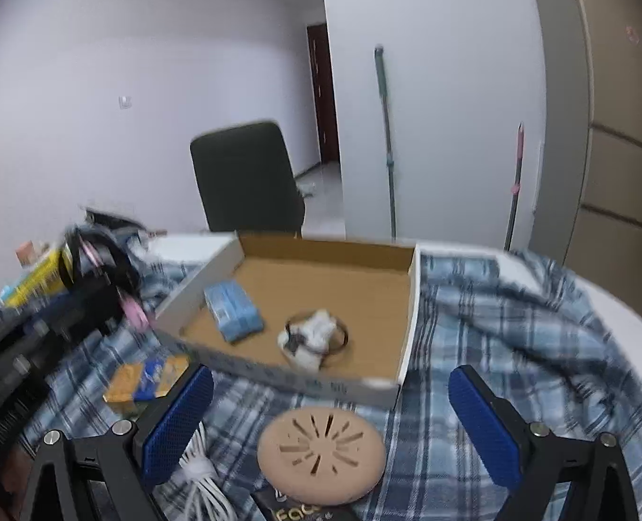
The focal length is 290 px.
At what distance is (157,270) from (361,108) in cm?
117.8

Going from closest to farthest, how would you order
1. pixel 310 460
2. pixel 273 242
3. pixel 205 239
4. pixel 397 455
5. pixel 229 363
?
pixel 310 460
pixel 397 455
pixel 229 363
pixel 273 242
pixel 205 239

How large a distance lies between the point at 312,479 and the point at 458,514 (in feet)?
0.33

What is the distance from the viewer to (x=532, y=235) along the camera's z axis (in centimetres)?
110.6

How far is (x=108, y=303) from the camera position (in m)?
0.13

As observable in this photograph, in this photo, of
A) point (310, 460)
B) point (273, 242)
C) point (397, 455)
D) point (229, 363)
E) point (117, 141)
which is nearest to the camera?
point (310, 460)

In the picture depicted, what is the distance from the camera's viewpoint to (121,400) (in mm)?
184

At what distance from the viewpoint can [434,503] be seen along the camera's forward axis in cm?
12.4

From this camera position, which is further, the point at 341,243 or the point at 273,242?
the point at 273,242

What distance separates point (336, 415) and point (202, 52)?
2659 millimetres

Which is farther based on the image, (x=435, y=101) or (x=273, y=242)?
(x=435, y=101)

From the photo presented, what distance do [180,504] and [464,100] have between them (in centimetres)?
140.2

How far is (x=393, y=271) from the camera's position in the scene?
34.1 centimetres

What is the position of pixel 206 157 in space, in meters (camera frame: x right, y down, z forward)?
(-0.419, -0.385, 0.964)

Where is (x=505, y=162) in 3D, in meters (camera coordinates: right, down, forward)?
(0.803, -0.451, 1.041)

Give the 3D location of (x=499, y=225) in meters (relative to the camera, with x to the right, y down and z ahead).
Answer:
(0.845, -0.184, 1.192)

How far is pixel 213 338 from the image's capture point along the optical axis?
0.28 metres

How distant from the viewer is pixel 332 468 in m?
0.14

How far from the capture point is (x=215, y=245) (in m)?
0.49

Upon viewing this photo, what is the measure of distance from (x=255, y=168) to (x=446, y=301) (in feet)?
3.02

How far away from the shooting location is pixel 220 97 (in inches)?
84.99

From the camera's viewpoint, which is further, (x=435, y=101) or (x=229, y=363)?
(x=435, y=101)
